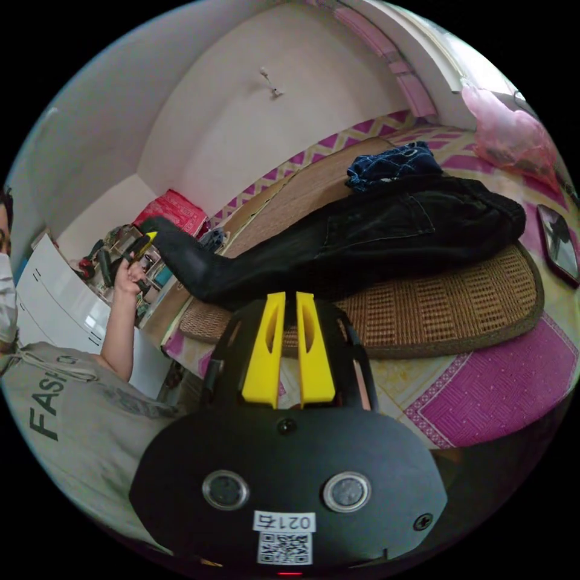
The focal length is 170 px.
(1) As seen in the photo, which lies farther from the camera: the spot at (x=187, y=359) or the spot at (x=429, y=231)?
[A] the spot at (x=429, y=231)
[B] the spot at (x=187, y=359)
Solution: B
(2) Which one's nearer, the spot at (x=417, y=304) or the spot at (x=427, y=395)?
[A] the spot at (x=427, y=395)
[B] the spot at (x=417, y=304)
Solution: A
(3) Say how far the spot at (x=417, y=304) is from the spot at (x=187, y=359).
[A] 1.25 m
[B] 0.58 m
[C] 0.85 m
[D] 1.83 m
Solution: B
(4) whats closer to the camera the spot at (x=307, y=140) or the spot at (x=388, y=221)
[A] the spot at (x=388, y=221)
[B] the spot at (x=307, y=140)
Solution: A
(5) Quick one: depth of the spot at (x=413, y=203)?
[A] 0.11 m
[B] 0.21 m
[C] 0.06 m
[D] 0.03 m
Solution: B
